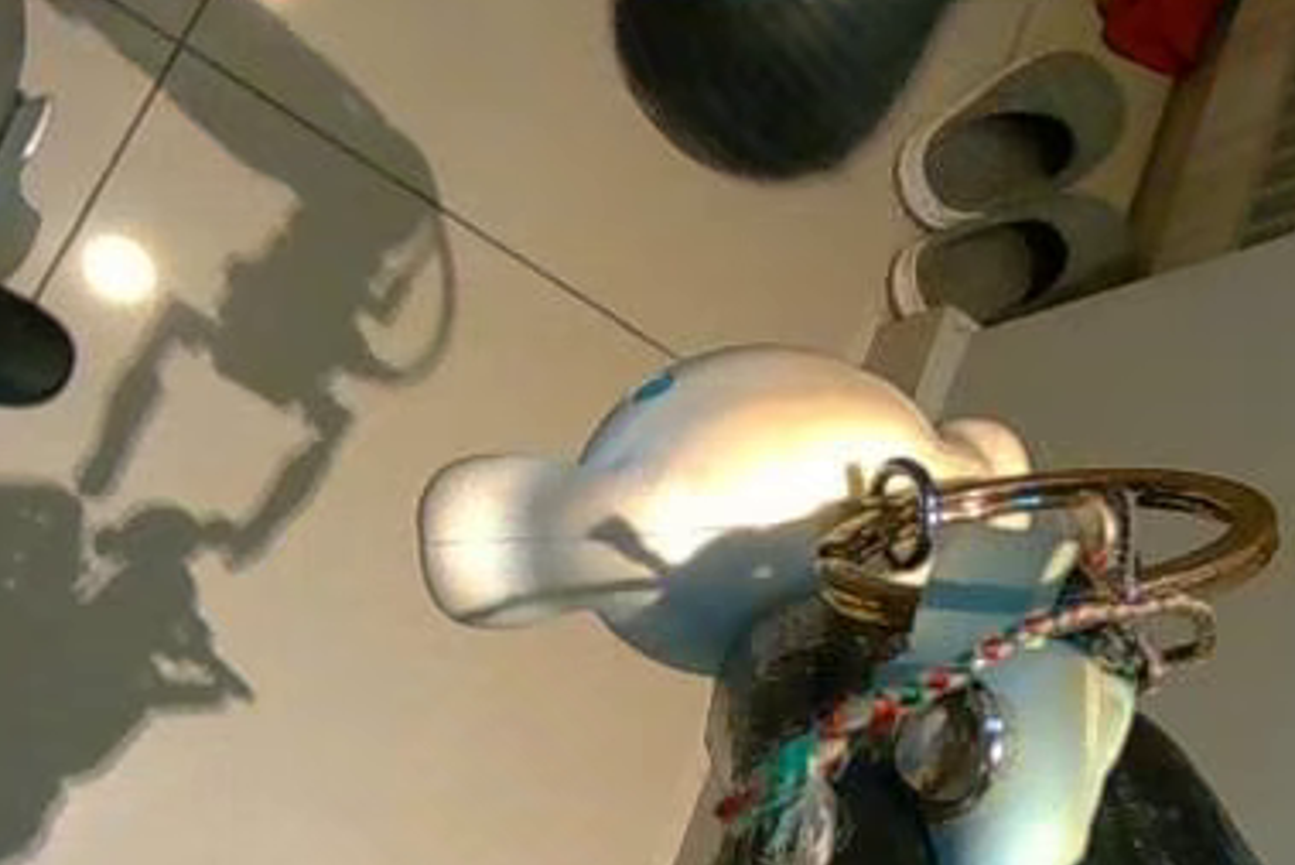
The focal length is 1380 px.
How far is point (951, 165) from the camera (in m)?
1.00
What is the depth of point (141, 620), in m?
0.73
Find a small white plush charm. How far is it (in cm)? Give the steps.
Pixel: (685, 521)
Endpoints: (463, 622), (922, 417)
Span in the image = √((922 - 463)² + (622 - 417)²) = 503 px
Physical span ≈ 4.0 cm
Depth = focal length · physical span / span in the image = 1380 · 4.0 / 503 = 11.0 cm
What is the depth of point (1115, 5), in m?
1.10
